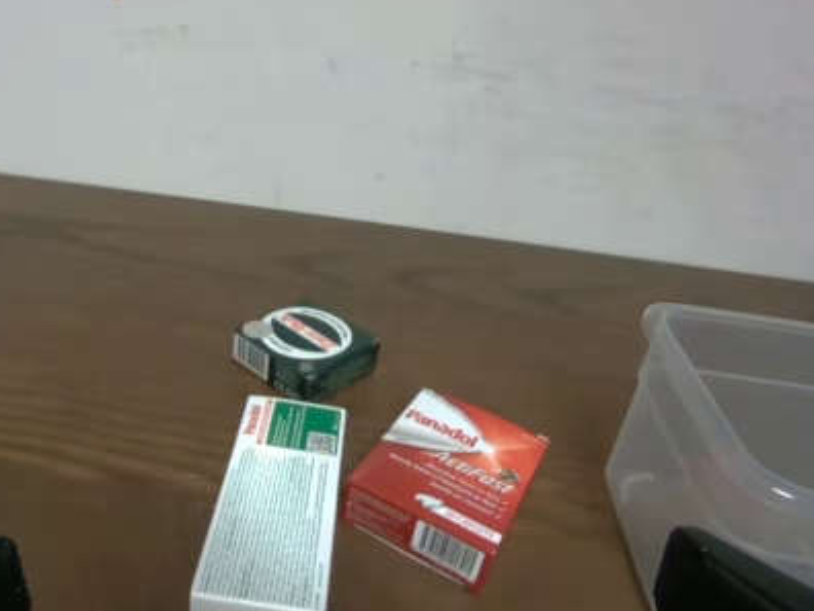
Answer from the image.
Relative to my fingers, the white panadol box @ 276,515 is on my left.
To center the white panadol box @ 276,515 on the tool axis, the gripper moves 2 cm to the left and 12 cm down.
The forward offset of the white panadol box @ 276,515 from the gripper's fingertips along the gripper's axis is 15 cm.
